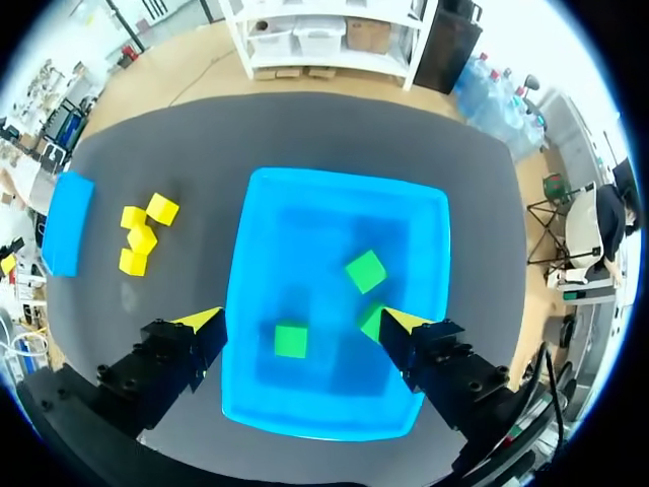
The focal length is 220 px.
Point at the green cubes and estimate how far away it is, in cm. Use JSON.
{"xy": [365, 271], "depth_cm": 18.3}
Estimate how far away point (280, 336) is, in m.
0.179
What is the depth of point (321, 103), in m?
0.265
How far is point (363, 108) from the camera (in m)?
0.260
